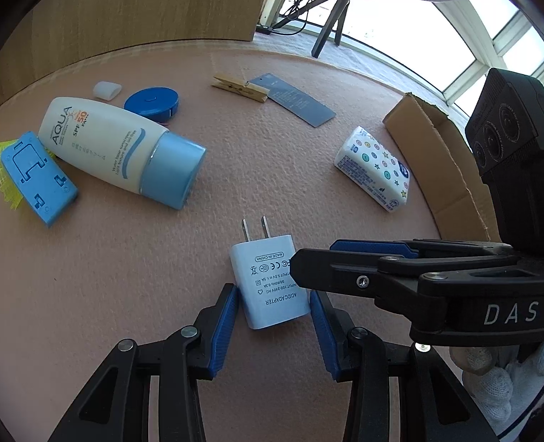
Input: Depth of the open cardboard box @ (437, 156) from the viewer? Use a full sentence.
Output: The distance from the camera to the open cardboard box @ (437, 156) is 19.3 cm.
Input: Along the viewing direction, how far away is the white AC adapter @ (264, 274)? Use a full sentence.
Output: Along the camera's viewing axis, the white AC adapter @ (264, 274) is 11.3 cm out.
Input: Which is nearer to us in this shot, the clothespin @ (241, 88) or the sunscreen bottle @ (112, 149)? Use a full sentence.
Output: Comparing the clothespin @ (241, 88) with the sunscreen bottle @ (112, 149), the nearer to the camera is the sunscreen bottle.
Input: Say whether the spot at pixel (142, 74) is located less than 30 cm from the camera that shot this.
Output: Yep
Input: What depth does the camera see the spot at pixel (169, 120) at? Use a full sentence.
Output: The spot at pixel (169, 120) is at a depth of 16.1 cm.
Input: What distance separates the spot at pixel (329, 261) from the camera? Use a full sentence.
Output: In this image, the depth of the spot at pixel (329, 261) is roughly 9.2 cm.
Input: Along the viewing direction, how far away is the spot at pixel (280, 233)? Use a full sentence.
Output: The image puts the spot at pixel (280, 233) at a depth of 15.0 cm.
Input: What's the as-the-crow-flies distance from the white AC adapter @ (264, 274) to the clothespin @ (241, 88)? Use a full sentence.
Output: In the real scene, the white AC adapter @ (264, 274) and the clothespin @ (241, 88) are separated by 18.1 cm, point to point.
